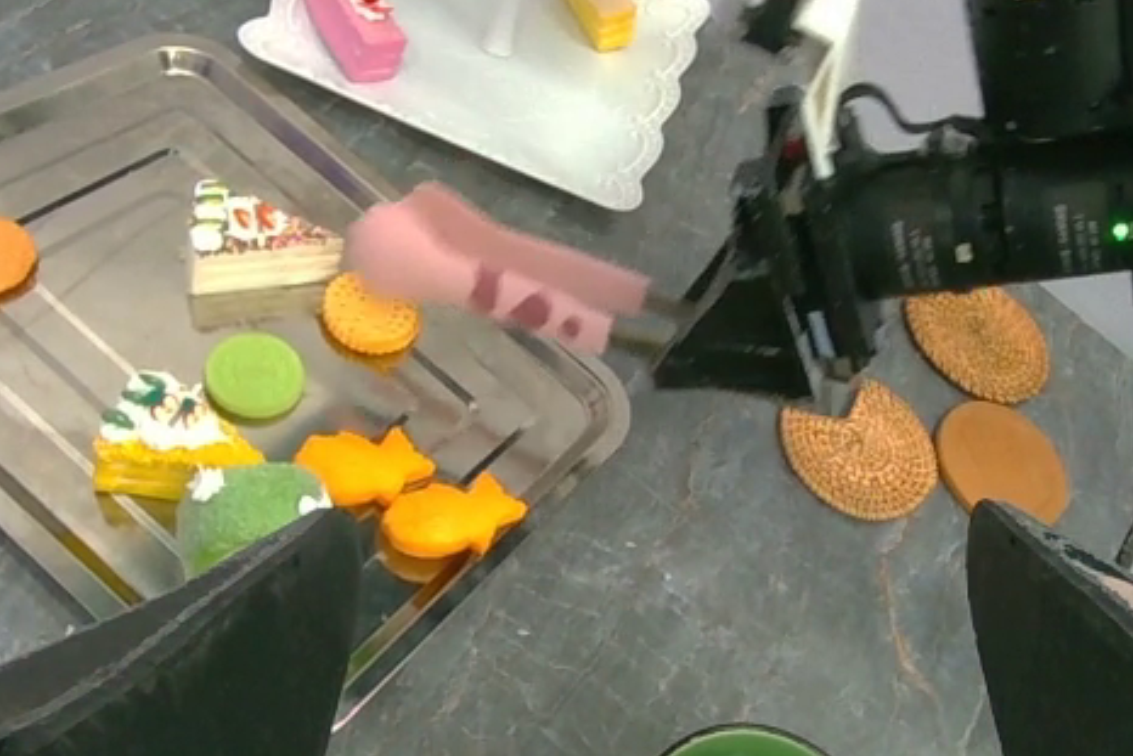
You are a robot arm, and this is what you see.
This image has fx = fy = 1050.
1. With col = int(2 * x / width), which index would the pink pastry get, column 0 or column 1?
Column 0
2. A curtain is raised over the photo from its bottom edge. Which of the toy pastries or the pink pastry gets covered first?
The toy pastries
